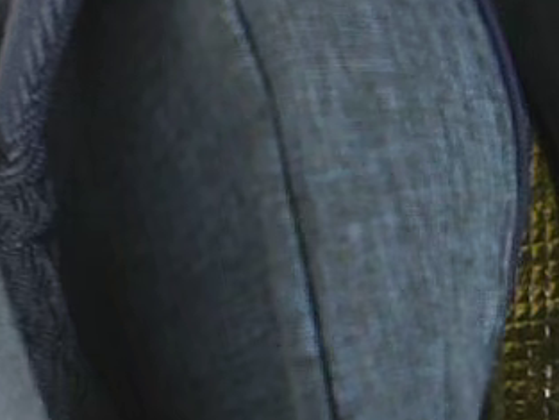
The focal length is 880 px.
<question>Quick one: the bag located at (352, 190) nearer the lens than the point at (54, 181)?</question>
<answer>yes</answer>
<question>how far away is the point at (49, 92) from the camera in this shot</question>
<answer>16 cm</answer>
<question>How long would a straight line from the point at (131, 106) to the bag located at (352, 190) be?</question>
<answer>5 cm</answer>
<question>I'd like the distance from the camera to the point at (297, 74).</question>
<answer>11 cm</answer>
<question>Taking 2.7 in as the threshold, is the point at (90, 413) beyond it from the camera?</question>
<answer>yes</answer>
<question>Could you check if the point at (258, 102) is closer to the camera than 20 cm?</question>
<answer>yes</answer>
